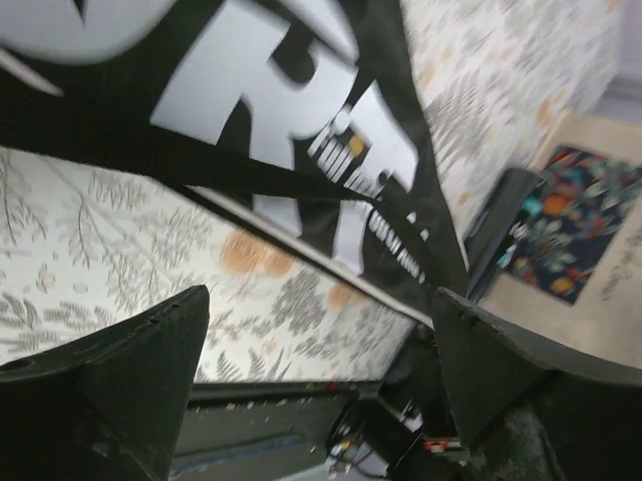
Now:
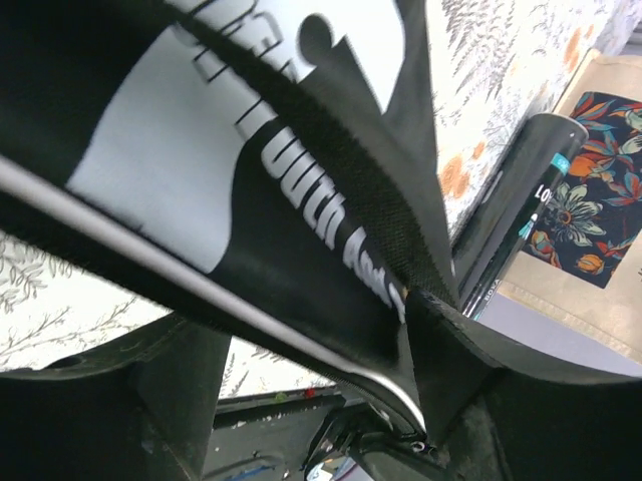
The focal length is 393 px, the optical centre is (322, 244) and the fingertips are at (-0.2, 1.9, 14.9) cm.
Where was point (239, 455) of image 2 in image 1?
[280, 427]
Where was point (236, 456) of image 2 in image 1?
[278, 427]
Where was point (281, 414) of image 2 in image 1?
[310, 399]
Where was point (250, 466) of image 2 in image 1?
[287, 438]
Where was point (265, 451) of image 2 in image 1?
[298, 427]
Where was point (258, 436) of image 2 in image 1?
[294, 414]
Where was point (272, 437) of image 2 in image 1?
[304, 417]
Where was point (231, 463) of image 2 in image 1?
[273, 433]
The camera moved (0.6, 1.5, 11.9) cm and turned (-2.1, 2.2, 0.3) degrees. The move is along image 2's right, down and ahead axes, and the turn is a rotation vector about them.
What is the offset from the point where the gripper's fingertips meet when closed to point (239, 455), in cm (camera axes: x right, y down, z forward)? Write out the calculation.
Match in image 1: (280, 427)
Lens distortion: small
Corrected for the turn = (280, 427) rotated by (2.1, -2.2, -0.3) degrees = (266, 411)
Disparity in y = 411 - 455 = -44 px
Pixels from centre = 411 - 244 = 167 px
Depth = (focal length × move down - pixels from centre × move ahead) / disparity = (393 × 1.5 - 167 × 11.9) / (-44) = (589.5 - 1987.3) / (-44) = -1397.8 / (-44) = 31.8 cm
Right of the camera ≈ -6.8 cm
Down from the camera ≈ 17.3 cm
From the fingertips = (right, down, depth) - fingertips = (-6.8, 17.3, 31.8) - (-0.2, 1.9, 14.9) = (-6.6, 15.4, 16.9) cm
Would closing now pinch that exact spot? no
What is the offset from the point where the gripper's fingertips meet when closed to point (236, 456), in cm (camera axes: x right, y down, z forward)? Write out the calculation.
Match in image 1: (278, 427)
Lens distortion: small
Corrected for the turn = (278, 427) rotated by (2.1, -2.2, -0.3) degrees = (264, 411)
Disparity in y = 411 - 456 = -45 px
Pixels from centre = 411 - 244 = 167 px
Depth = (focal length × move down - pixels from centre × move ahead) / disparity = (393 × 1.5 - 167 × 11.9) / (-45) = (589.5 - 1987.3) / (-45) = -1397.8 / (-45) = 31.1 cm
Right of the camera ≈ -6.9 cm
Down from the camera ≈ 17.0 cm
From the fingertips = (right, down, depth) - fingertips = (-6.9, 17.0, 31.1) - (-0.2, 1.9, 14.9) = (-6.7, 15.1, 16.2) cm
Would closing now pinch that exact spot? no
